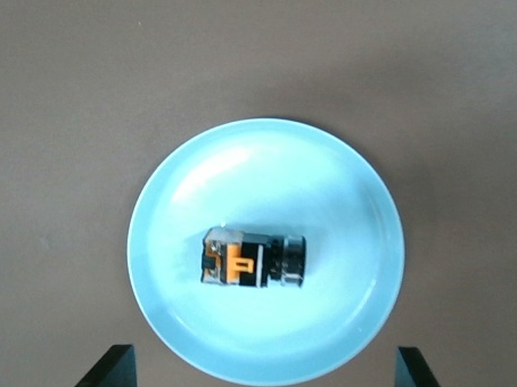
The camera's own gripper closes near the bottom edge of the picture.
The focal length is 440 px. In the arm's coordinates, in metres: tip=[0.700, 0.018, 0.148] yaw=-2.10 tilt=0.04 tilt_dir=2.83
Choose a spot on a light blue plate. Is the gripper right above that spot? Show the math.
Light blue plate: pixel (272, 176)
Spot straight below the gripper: (275, 276)
Gap right in the picture ≈ -0.001 m
Gap up in the picture ≈ 0.063 m
Picture right, in the arm's axes = (cos(yaw), sin(yaw)) = (cos(-2.10), sin(-2.10)) = (-0.505, -0.863)
Picture up, in the arm's axes = (-sin(yaw), cos(yaw)) = (0.863, -0.505)
Move = gap right * picture right + gap up * picture up = -0.001 * (-0.505, -0.863) + 0.063 * (0.863, -0.505) = (0.055, -0.031) m
Goal = tip + move = (0.700, 0.018) + (0.055, -0.031) = (0.755, -0.013) m
Length of the move = sqrt(0.055^2 + (-0.031)^2) = 0.063 m
Lined up (within 0.02 m)? 0.063 >= 0.02, so no
